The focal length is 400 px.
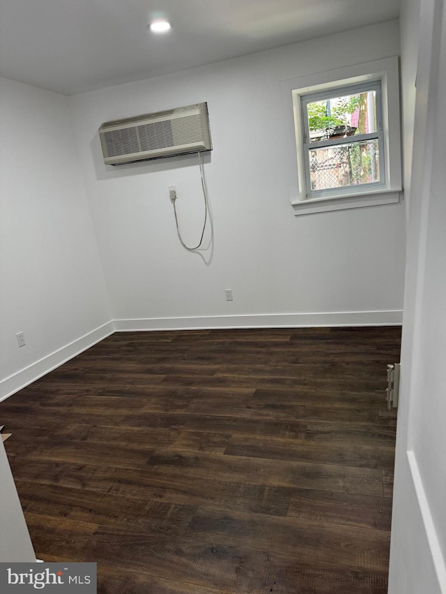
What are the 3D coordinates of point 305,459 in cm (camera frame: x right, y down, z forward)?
(41, 80, 196)

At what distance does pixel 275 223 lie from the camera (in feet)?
11.8

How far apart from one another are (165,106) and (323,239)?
186 centimetres

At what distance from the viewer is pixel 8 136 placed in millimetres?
3230

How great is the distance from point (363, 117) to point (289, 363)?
7.03 ft

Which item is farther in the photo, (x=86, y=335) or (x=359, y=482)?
(x=86, y=335)

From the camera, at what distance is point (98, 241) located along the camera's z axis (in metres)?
4.21

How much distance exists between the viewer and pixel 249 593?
1.35 metres

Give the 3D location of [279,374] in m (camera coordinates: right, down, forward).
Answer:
(0.41, 0.56, 2.89)

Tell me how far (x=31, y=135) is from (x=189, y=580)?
11.5ft

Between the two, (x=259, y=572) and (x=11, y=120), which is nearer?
(x=259, y=572)

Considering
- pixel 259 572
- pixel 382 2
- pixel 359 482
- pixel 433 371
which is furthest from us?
pixel 382 2

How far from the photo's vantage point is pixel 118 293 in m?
4.31

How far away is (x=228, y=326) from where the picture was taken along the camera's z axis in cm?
402

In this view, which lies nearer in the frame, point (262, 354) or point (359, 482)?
point (359, 482)

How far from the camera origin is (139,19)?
8.09ft

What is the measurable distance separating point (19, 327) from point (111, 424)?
1.34 m

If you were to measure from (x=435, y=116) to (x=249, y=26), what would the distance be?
273 cm

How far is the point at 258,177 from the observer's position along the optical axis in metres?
3.54

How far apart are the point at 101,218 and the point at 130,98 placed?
3.89 feet

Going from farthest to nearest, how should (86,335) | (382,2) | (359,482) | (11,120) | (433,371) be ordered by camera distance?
(86,335) > (11,120) > (382,2) > (359,482) > (433,371)

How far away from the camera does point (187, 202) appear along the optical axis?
3.79m

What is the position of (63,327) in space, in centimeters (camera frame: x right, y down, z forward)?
(-150, 29, 372)
